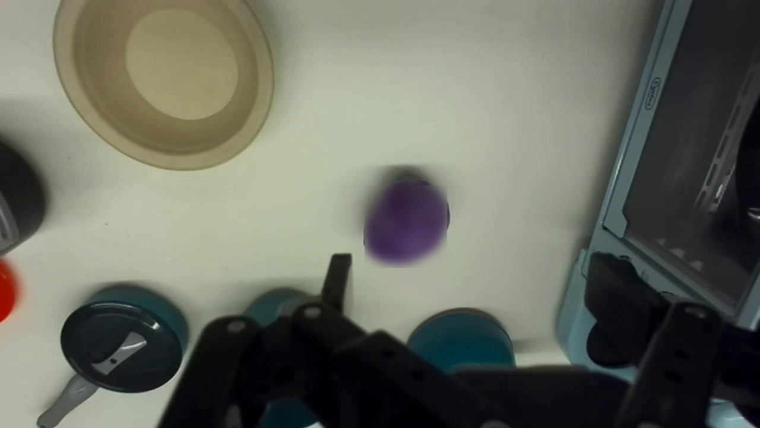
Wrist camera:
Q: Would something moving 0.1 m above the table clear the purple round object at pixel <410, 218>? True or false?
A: True.
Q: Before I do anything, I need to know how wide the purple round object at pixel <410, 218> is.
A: 0.067 m.
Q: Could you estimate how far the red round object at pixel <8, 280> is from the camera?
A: 0.415 m.
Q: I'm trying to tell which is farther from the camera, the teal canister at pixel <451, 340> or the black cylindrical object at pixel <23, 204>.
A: The teal canister.
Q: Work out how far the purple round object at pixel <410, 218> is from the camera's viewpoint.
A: 0.363 m.
